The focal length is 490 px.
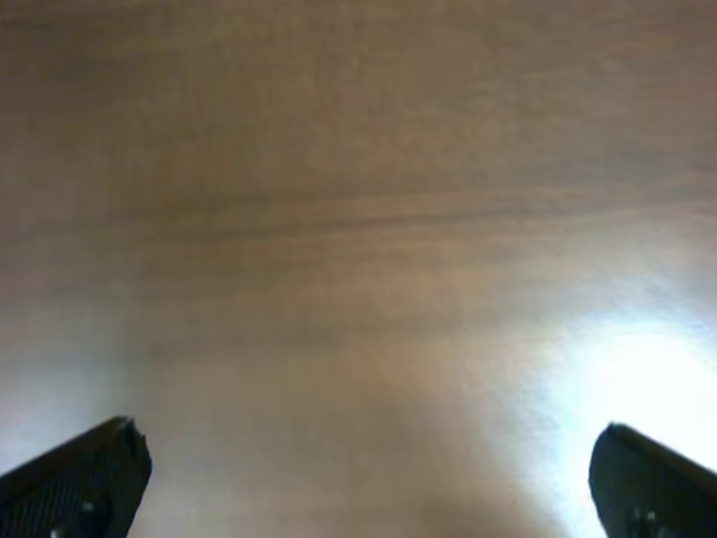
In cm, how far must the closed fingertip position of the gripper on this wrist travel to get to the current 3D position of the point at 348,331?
22.8

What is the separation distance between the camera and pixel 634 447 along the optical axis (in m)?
0.08

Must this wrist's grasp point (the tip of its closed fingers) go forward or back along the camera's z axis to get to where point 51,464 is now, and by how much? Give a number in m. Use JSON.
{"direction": "back", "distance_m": 0.023}

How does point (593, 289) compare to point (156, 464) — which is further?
point (156, 464)

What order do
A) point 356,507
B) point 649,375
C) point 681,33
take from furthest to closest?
point 356,507
point 649,375
point 681,33

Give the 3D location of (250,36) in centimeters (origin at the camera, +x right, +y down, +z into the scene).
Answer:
(-6.5, -14.1, 29.3)

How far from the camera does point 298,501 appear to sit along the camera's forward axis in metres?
0.35

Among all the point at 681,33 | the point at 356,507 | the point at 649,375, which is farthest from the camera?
the point at 356,507

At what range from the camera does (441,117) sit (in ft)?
0.97

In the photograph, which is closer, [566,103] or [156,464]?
[566,103]

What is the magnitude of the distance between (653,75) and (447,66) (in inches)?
4.89

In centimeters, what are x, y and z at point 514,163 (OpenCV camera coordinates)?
(9.7, -6.5, 29.8)

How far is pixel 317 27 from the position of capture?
0.954 ft

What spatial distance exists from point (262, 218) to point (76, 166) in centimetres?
12.4

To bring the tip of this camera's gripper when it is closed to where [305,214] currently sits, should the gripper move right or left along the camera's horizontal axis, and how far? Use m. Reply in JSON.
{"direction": "left", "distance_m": 0.036}

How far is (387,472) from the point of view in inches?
13.38

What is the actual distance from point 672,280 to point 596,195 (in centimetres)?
7.6

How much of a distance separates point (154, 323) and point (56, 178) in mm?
112

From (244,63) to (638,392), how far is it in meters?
0.33

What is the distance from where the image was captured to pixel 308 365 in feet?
1.08

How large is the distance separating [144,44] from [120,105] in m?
0.04

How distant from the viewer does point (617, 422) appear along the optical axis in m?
0.33

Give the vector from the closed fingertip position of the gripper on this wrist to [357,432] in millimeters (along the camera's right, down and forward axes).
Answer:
(-2, 79, 241)

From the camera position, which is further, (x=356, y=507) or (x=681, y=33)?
(x=356, y=507)

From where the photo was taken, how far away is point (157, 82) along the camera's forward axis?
0.30 metres

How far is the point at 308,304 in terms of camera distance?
0.32 meters

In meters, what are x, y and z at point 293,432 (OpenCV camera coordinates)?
(-0.045, 0.114, 0.338)
